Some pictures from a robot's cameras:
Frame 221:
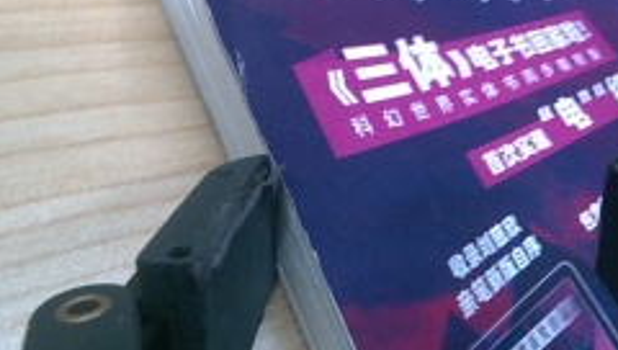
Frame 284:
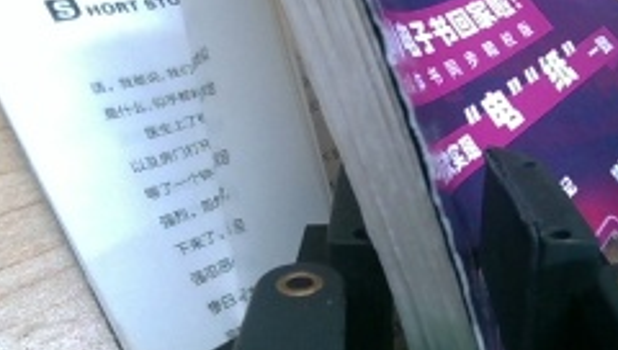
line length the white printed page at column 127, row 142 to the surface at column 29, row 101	2.1 cm.
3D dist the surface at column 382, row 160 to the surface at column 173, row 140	6.5 cm.
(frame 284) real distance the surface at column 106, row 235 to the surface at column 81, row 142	2.1 cm.
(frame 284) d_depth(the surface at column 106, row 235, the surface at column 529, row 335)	3.9 cm.
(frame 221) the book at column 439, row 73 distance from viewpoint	14.6 cm.
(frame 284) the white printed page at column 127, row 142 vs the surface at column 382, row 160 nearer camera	The surface at column 382, row 160.
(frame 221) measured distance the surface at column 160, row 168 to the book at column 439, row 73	7.5 cm.
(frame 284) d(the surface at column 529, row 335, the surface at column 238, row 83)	6.1 cm.
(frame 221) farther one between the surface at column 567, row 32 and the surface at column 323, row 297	The surface at column 567, row 32.
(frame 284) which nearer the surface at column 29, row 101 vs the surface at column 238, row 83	The surface at column 238, row 83.
